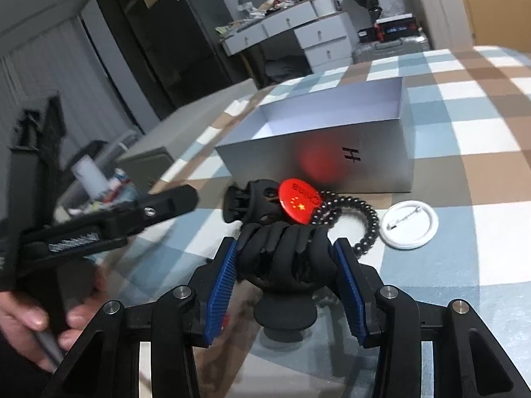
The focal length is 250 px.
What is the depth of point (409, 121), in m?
0.193
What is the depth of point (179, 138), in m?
0.509
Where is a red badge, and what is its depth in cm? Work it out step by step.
Pixel: (299, 201)
Edge pixels: (278, 187), (314, 211)
Apparent size = √((314 - 278)² + (211 - 187)²) = 43 px
Physical size ≈ 3.4 cm
Distance = focal length · physical size / apparent size = 250 · 3.4 / 43 = 19.8 cm
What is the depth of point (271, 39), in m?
2.029
